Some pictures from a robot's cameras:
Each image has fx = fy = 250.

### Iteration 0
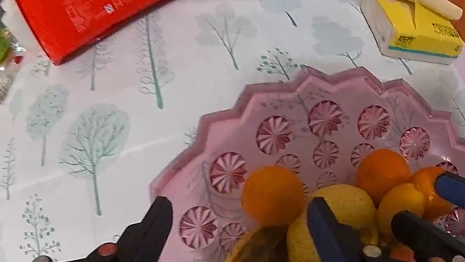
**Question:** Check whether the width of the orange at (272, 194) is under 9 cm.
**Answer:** Yes.


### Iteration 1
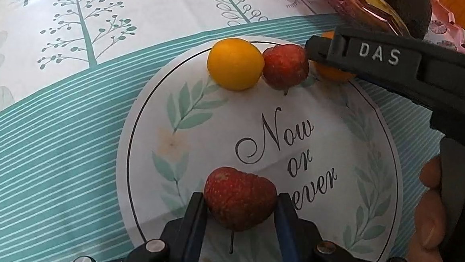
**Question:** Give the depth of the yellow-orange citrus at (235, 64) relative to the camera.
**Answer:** Approximately 13.8 cm.

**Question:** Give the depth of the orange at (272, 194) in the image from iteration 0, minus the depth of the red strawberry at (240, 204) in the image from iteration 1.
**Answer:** 4.4 cm.

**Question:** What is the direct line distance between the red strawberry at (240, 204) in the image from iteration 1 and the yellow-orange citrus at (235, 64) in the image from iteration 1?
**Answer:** Approximately 7.9 cm.

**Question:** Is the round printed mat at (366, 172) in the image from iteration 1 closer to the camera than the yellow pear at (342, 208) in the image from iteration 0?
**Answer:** No.

